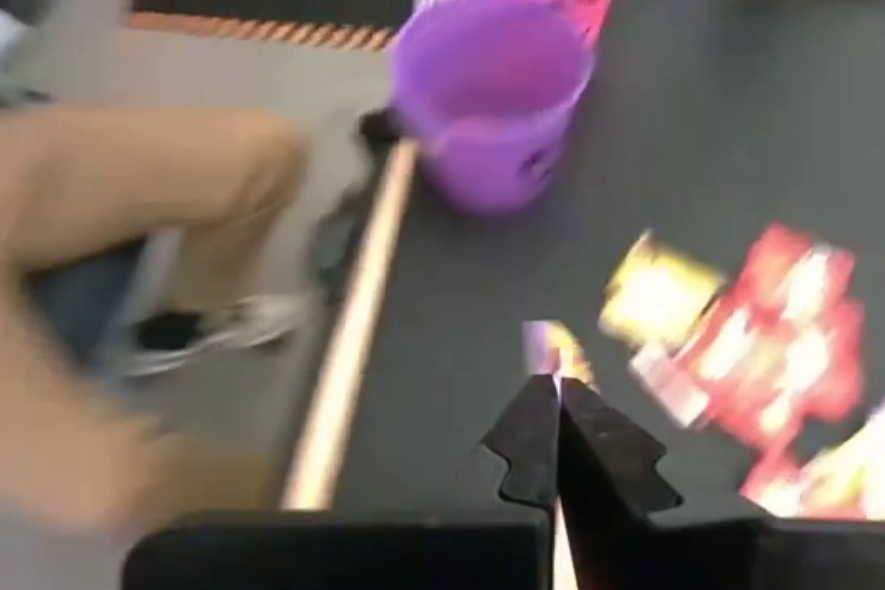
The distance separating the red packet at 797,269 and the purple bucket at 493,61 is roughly 30.6 cm.
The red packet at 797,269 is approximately 7.5 cm in width.
